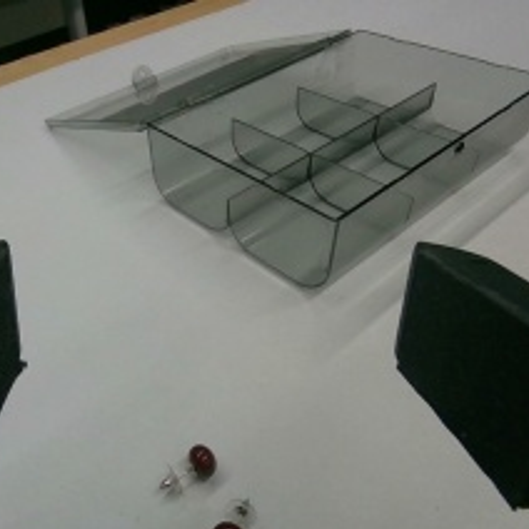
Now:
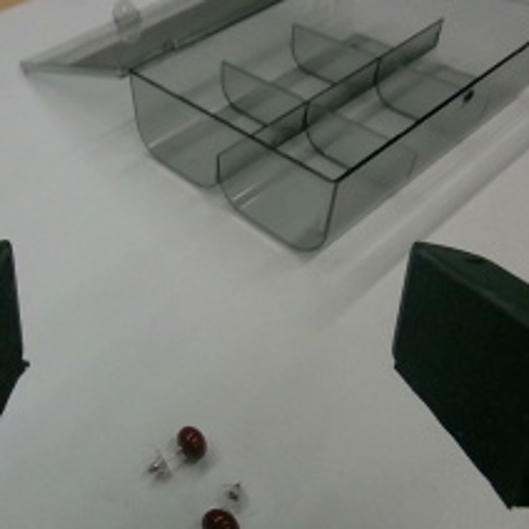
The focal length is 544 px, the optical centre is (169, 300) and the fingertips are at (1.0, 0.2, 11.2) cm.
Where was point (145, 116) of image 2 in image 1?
[162, 166]
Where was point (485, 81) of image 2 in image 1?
[474, 135]
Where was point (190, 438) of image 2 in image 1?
[200, 456]
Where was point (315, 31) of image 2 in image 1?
[319, 93]
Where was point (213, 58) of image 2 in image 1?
[224, 115]
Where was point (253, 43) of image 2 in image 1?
[261, 103]
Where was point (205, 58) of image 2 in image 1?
[218, 115]
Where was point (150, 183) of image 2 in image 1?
[164, 227]
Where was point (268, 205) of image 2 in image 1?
[275, 246]
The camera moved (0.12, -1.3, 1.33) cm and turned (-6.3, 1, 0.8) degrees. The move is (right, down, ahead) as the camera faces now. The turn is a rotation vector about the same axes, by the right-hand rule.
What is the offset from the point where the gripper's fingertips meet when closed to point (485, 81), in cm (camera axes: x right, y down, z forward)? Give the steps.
Match in image 1: (474, 135)
Lens distortion: small
With the camera's turn undone = (474, 135) rotated by (6.3, -1, -0.8) degrees = (471, 65)
Shift in y = 65 − 81 = -16 px
Pixels from centre = 65 − 300 = -235 px
Depth = (focal length × move down − pixels from centre × move ahead) ÷ shift = (544 × (-1.3) − (-235) × 1.33) ÷ (-16) = (-707.2 − (-312.55)) ÷ (-16) = -394.65 ÷ (-16) = 24.7 cm
Right of the camera = (x − centre x) × depth ÷ focal length = (485 − 169) × 24.7 ÷ 544 = 14.3 cm
Down from the camera = (y − centre y) × depth ÷ focal length = (81 − 300) × 24.7 ÷ 544 = -9.9 cm
Offset = (right, down, depth) − fingertips = (14.3, -9.9, 24.7) − (1.0, 0.2, 11.2) = (13.3, -10.1, 13.5) cm
Between the fingers? no
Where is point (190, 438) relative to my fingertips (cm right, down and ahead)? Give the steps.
Match in image 1: (200, 456)
Lens distortion: small
With the camera's turn undone = (200, 456) rotated by (6.3, -1, -0.8) degrees = (192, 393)
Shift in y = 393 − 438 = -45 px
Pixels from centre = 393 − 300 = 93 px
Depth = (focal length × move down − pixels from centre × move ahead) ÷ shift = (544 × (-1.3) − 93 × 1.33) ÷ (-45) = (-707.2 − 123.69) ÷ (-45) = -830.89 ÷ (-45) = 18.5 cm
Right of the camera = (x − centre x) × depth ÷ focal length = (190 − 169) × 18.5 ÷ 544 = 0.7 cm
Down from the camera = (y − centre y) × depth ÷ focal length = (438 − 300) × 18.5 ÷ 544 = 4.7 cm
Offset = (right, down, depth) − fingertips = (0.7, 4.7, 18.5) − (1.0, 0.2, 11.2) = (-0.3, 4.5, 7.3) cm
Between the fingers? no
